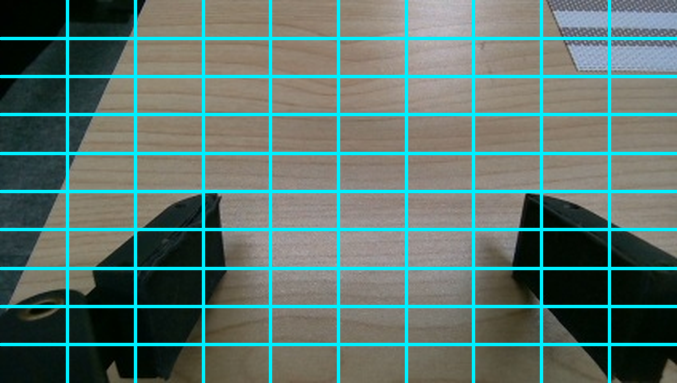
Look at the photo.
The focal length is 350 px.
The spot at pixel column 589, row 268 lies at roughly sixty-seven millimetres from the camera.
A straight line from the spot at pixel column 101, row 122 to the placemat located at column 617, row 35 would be two hundred seven millimetres long.
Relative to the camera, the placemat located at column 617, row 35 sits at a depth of one hundred forty-four millimetres.
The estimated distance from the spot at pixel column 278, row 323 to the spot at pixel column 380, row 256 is thirty-four millimetres.
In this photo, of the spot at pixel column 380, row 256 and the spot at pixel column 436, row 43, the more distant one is the spot at pixel column 436, row 43.
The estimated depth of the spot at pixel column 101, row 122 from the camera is one hundred twenty-three millimetres.
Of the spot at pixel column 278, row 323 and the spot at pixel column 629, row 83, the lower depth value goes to the spot at pixel column 278, row 323.
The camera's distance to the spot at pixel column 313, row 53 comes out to one hundred forty millimetres.
